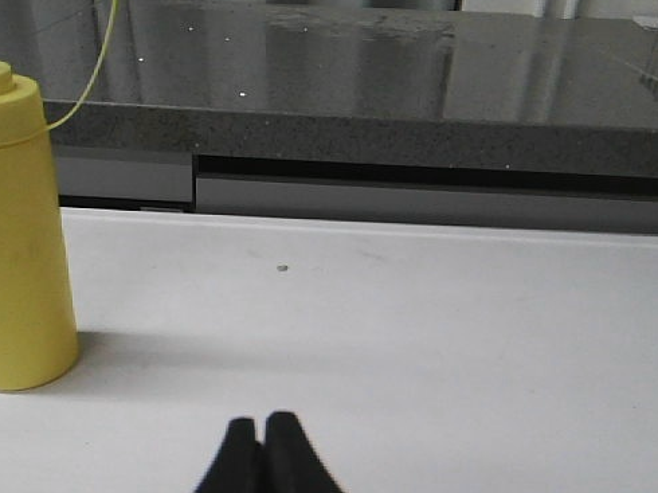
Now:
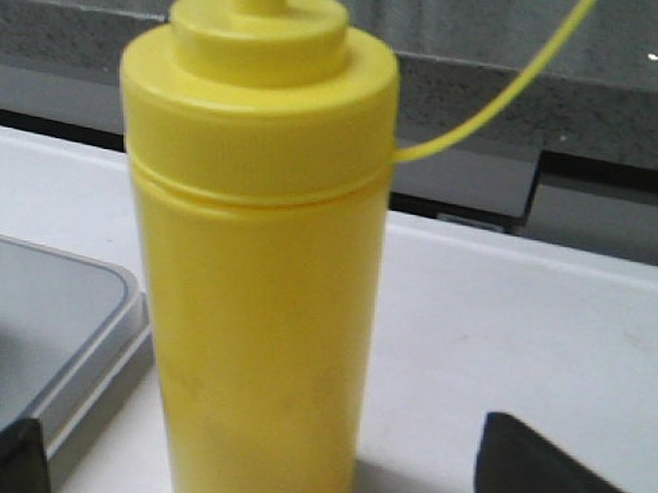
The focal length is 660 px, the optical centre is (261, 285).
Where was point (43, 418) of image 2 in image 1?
out of view
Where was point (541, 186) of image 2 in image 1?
[198, 179]
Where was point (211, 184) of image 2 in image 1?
out of view
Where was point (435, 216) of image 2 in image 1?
[139, 209]
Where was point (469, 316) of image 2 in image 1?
[157, 257]
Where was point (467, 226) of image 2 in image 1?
[160, 212]
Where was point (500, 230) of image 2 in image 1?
[180, 211]
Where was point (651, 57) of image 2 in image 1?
[241, 94]
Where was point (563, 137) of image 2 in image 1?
[197, 144]
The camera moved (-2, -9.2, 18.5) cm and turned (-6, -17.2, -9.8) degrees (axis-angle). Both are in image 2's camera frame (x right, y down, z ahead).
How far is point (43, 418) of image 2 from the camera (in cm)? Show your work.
Match in image 1: out of view, so can't triangulate
Depth by eye ~ 23.1 cm
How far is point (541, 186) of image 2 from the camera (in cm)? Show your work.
Match in image 1: (198, 179)
Lens distortion: small
Corrected for the turn = (198, 179) rotated by (6, 17.2, 9.8) degrees = (425, 111)
Shift in x = 425 - 541 = -116 px
Pixels from centre = 425 - 261 = 164 px
Depth = (focal length * move right - pixels from centre * move ahead) / shift = (660 * (-2) - 164 * 18.5) / (-116) = (-1320 - 3034) / (-116) = -4354 / (-116) = 37.5 cm
